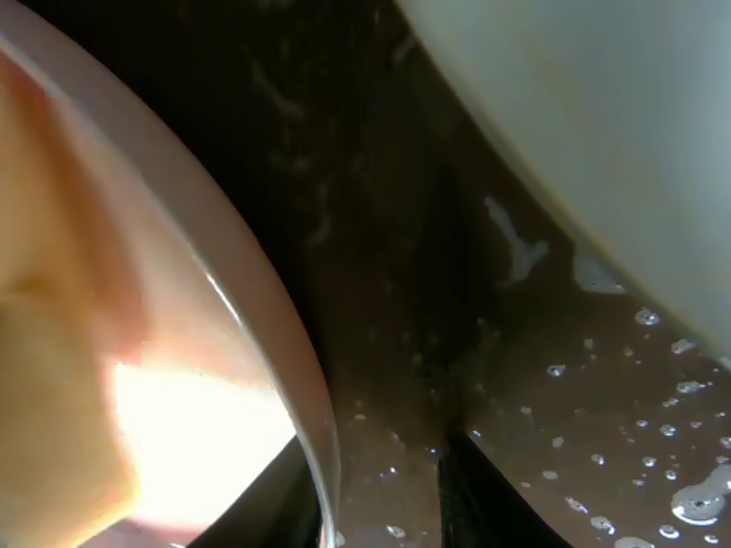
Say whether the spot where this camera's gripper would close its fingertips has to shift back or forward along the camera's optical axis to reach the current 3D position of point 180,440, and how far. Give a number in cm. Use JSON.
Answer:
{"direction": "forward", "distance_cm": 2.5}

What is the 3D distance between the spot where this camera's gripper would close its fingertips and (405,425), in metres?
0.007

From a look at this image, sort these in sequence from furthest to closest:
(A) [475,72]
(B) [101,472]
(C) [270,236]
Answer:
(B) [101,472] → (C) [270,236] → (A) [475,72]

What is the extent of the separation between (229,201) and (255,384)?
0.125 feet

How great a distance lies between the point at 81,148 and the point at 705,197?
9.7 centimetres

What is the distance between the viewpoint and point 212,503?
0.130m

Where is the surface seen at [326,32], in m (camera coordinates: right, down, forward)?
(-0.005, -0.033, 0.067)

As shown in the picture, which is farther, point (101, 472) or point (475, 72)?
point (101, 472)

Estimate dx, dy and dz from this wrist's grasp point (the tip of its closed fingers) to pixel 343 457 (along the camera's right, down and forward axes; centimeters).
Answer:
(-0.7, 0.5, 1.1)

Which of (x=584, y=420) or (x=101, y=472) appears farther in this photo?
(x=101, y=472)

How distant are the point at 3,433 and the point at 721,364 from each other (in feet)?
0.416

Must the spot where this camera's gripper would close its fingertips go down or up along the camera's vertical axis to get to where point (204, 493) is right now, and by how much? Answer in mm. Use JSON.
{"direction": "down", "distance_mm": 22}

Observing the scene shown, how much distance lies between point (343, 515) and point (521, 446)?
50 mm

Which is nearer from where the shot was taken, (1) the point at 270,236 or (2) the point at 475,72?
(2) the point at 475,72

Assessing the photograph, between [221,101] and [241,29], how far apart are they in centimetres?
1.1

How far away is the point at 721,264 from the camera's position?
0.062 metres

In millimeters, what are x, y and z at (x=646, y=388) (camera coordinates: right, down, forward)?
(43, 18, 74)

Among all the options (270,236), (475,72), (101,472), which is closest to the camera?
(475,72)

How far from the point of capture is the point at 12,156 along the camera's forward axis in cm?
9.0

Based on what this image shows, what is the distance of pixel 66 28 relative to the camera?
3.19 inches

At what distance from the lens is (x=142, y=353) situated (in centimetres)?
10.9

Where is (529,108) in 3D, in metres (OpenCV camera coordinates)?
(0.021, -0.021, 0.062)

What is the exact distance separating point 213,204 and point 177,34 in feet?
0.086

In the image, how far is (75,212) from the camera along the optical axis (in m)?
0.095

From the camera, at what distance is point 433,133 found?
68mm

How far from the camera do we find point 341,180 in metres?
0.076

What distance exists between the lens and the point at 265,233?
0.086m
